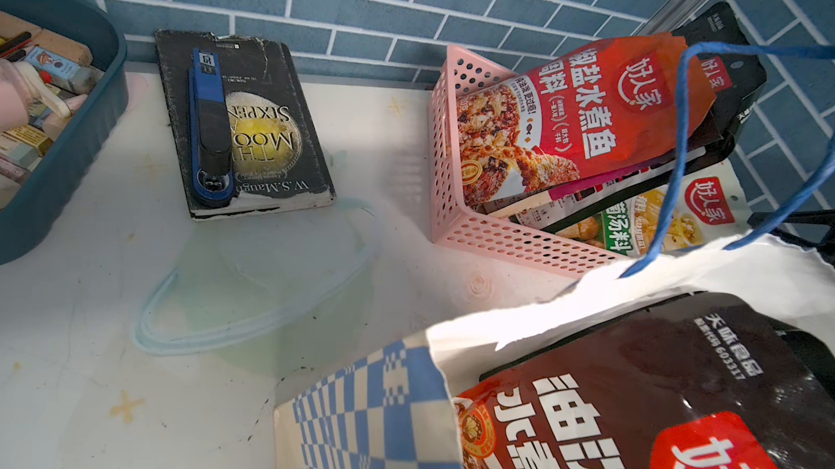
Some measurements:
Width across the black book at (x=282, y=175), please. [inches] 5.8 in.
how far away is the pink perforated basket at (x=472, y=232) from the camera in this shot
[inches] 16.6 in.
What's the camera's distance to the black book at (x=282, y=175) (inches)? 15.0 in.
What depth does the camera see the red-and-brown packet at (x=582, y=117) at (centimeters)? 39.0 cm.
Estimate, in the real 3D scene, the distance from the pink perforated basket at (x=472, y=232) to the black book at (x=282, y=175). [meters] 0.225 m.
